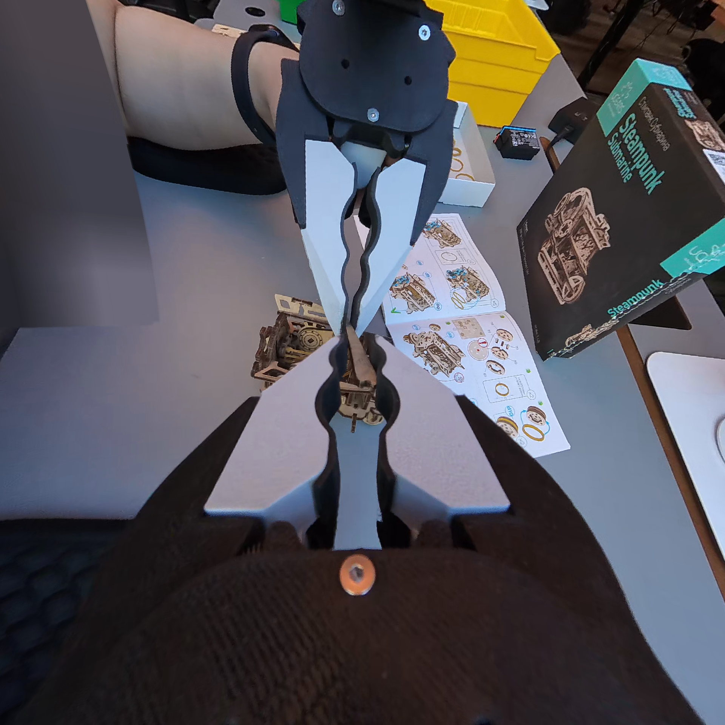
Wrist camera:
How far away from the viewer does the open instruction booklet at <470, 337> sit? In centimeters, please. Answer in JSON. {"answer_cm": 31.1}
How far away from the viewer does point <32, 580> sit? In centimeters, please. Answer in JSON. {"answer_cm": 17.1}
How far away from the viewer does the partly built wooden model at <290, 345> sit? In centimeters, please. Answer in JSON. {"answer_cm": 22.4}
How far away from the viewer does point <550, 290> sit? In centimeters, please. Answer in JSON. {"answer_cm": 31.3}
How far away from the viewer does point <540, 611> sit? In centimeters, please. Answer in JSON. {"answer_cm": 4.6}
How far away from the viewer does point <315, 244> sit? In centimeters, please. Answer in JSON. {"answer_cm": 16.1}
